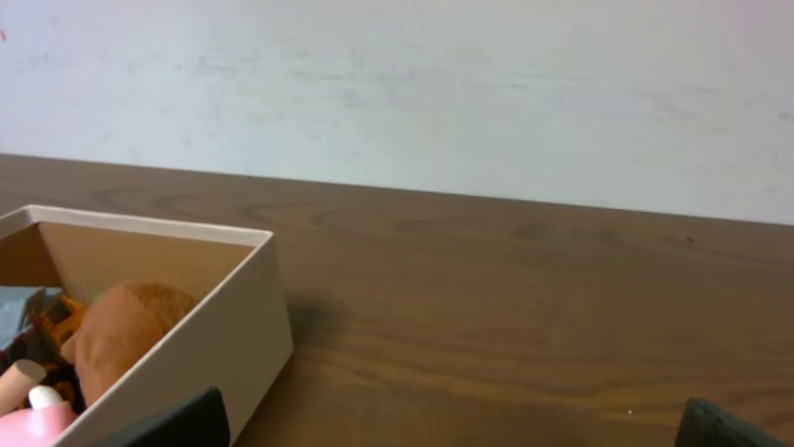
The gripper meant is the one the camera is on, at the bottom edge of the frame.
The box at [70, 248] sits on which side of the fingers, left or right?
Should be left.
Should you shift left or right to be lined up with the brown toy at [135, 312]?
Left, that's it.
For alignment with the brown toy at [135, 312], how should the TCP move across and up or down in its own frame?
It's 16.4 cm left and 5.5 cm down in the gripper's frame.
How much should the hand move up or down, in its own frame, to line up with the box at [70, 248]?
For the arm to point straight at the box at [70, 248], its up/down shift in the gripper's frame is 5.9 cm down.
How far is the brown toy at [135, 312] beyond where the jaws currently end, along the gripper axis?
That'd be 13.7 cm.
